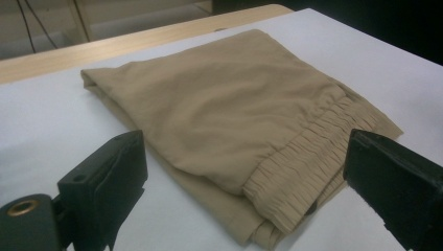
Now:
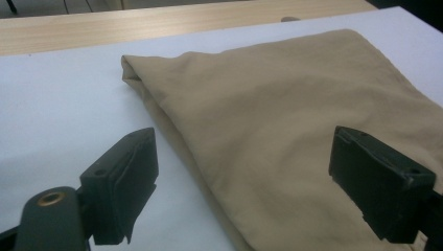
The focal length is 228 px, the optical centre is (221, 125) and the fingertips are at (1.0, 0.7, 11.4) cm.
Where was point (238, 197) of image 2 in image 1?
[166, 141]
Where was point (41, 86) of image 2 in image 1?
[22, 102]
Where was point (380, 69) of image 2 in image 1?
[277, 52]
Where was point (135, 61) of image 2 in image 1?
[90, 72]
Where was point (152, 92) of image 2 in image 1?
[104, 90]
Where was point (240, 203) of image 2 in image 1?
[167, 144]
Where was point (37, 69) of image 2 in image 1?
[18, 91]
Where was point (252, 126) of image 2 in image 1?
[174, 98]
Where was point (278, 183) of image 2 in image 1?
[192, 129]
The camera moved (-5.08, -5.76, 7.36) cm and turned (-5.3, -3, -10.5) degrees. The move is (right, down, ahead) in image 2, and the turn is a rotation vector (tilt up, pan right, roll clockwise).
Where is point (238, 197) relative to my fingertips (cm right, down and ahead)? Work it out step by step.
Same point in image 1: (166, 141)
Lens distortion: small
Without the rotation = (166, 141) rotated by (5.3, 3, 10.5) degrees = (178, 111)
Parallax in y = 111 - 197 = -86 px
Pixels from centre = 111 - 125 = -14 px
Depth = (focal length * move down - pixels from centre * move ahead) / parallax = (228 * (-5.76) - (-14) * 7.36) / (-86) = (-1313.28 - (-103.04)) / (-86) = -1210.24 / (-86) = 14.1 cm
Right of the camera = (x - centre x) * depth / focal length = (238 - 221) * 14.1 / 228 = 1.1 cm
Down from the camera = (y - centre y) * depth / focal length = (197 - 125) * 14.1 / 228 = 4.5 cm
From the fingertips = (right, down, depth) - fingertips = (1.1, 4.5, 14.1) - (1.0, 0.7, 11.4) = (0.1, 3.8, 2.7) cm
Between the fingers? no
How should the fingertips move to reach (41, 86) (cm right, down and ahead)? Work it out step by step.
Same point in image 1: (22, 102)
Lens distortion: small
Without the rotation = (22, 102) rotated by (5.3, 3, 10.5) degrees = (47, 48)
Parallax in y = 48 - 86 = -38 px
Pixels from centre = 48 - 125 = -77 px
Depth = (focal length * move down - pixels from centre * move ahead) / parallax = (228 * (-5.76) - (-77) * 7.36) / (-38) = (-1313.28 - (-566.72)) / (-38) = -746.56 / (-38) = 19.6 cm
Right of the camera: about -15.7 cm
Down from the camera: about -3.4 cm
From the fingertips = (right, down, depth) - fingertips = (-15.7, -3.4, 19.6) - (1.0, 0.7, 11.4) = (-16.7, -4.1, 8.2) cm
Between the fingers? no
